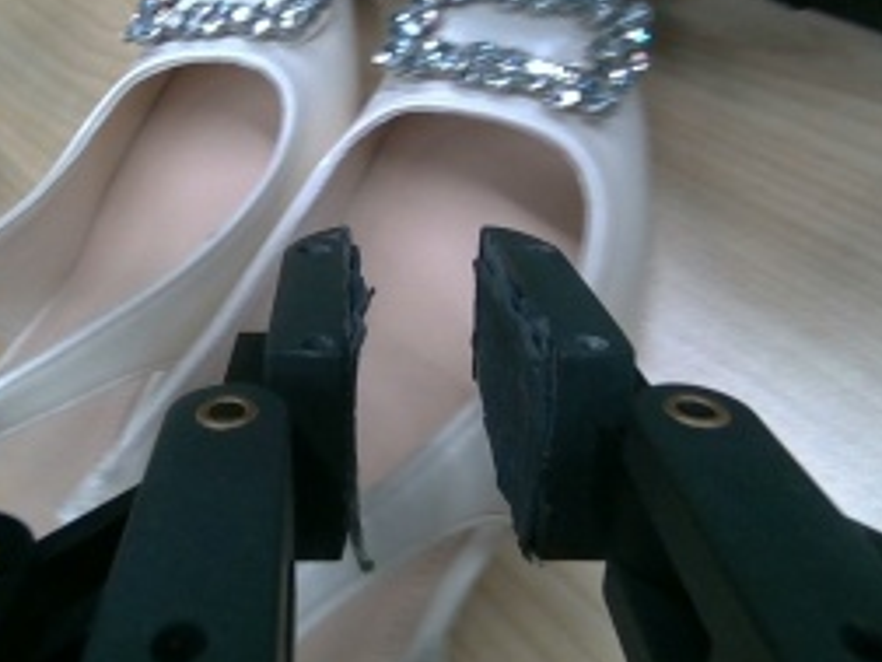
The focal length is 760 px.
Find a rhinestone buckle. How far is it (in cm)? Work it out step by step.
Location: (582, 85)
Endpoints: (402, 13), (646, 59)
Apparent size = sqrt((646 - 402)^2 + (59 - 13)^2) = 248 px
Actual size ≈ 5.5 cm
Distance = focal length * actual size / apparent size = 760 * 5.5 / 248 = 16.9 cm
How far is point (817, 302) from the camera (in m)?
0.166
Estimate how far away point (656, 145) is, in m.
0.190
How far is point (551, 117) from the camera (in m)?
0.156
